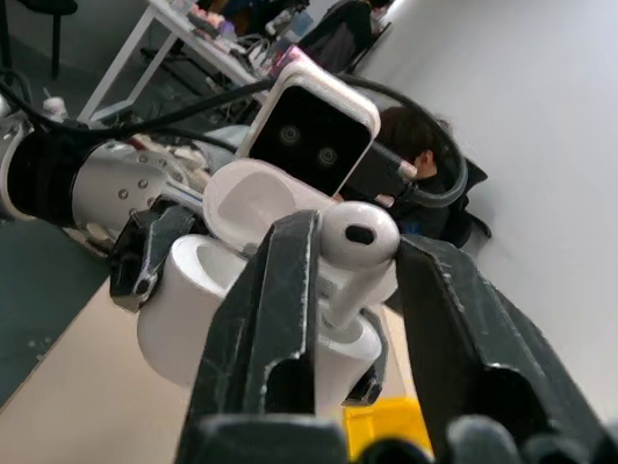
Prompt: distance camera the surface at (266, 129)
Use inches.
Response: 7.2in

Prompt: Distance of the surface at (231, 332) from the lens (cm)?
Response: 6.4cm

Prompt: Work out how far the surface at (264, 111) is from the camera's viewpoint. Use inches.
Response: 7.4in

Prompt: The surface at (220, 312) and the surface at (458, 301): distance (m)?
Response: 0.035m

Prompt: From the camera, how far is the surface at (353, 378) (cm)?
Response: 11.6cm

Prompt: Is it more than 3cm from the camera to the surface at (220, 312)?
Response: yes

